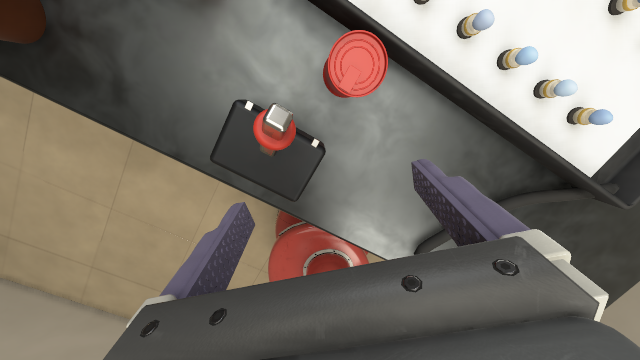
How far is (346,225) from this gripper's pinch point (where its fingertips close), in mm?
251

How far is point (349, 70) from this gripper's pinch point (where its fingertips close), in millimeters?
150

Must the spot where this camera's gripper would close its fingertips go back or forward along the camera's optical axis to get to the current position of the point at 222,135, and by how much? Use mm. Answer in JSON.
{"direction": "forward", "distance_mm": 131}

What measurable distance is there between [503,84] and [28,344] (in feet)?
6.586

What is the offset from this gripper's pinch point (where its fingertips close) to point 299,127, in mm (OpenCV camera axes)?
(-35, -86, 181)

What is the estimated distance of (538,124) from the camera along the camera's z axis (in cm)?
33.7

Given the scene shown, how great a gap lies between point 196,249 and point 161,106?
0.940 ft

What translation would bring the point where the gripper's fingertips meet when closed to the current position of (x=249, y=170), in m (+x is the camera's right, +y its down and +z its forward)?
(-0.097, -0.023, 0.147)

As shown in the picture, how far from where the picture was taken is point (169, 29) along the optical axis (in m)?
0.286

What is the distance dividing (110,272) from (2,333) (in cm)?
43.6

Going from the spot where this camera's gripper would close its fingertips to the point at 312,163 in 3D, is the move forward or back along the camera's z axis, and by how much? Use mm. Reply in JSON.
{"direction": "forward", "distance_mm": 148}

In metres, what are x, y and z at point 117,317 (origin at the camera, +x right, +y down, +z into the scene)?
(-1.181, 0.802, 1.338)

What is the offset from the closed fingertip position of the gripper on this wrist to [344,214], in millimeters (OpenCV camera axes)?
(36, 48, 232)

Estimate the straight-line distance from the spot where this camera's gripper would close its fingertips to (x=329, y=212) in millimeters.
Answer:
233

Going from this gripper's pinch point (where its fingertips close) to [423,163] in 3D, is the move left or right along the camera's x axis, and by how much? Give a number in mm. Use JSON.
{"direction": "right", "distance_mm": 55}

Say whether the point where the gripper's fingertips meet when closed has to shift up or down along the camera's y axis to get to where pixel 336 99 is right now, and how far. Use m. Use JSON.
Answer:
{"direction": "up", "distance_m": 0.123}

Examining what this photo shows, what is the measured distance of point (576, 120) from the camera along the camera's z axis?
32.5 cm

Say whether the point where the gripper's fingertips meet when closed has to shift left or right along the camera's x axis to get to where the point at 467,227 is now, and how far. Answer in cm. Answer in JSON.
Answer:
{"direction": "right", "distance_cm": 5.1}

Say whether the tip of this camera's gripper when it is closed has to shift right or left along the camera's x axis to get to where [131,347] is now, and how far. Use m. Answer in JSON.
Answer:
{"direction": "left", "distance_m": 0.054}

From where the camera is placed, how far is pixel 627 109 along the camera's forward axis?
33.5 centimetres
